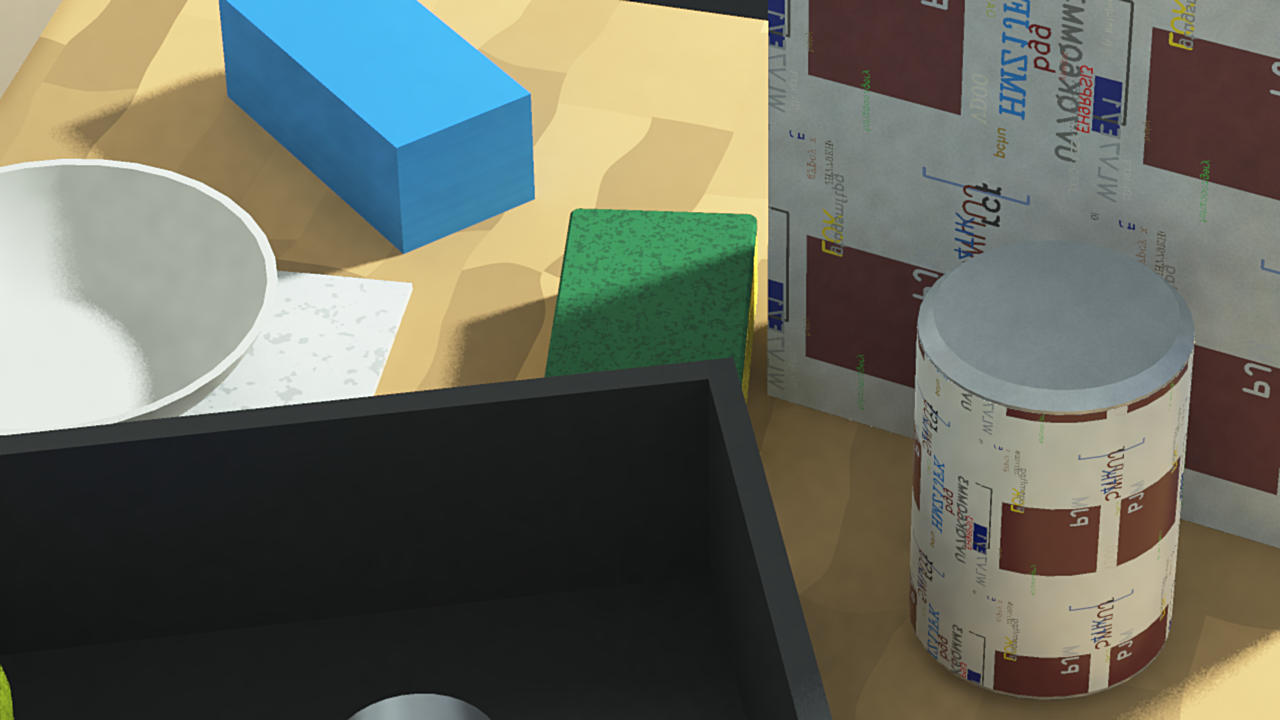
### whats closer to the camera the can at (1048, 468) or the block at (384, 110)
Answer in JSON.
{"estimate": "can"}

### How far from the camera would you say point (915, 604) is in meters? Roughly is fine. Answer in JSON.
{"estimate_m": 1.16}

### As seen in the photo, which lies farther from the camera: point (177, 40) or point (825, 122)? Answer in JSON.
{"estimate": "point (177, 40)"}

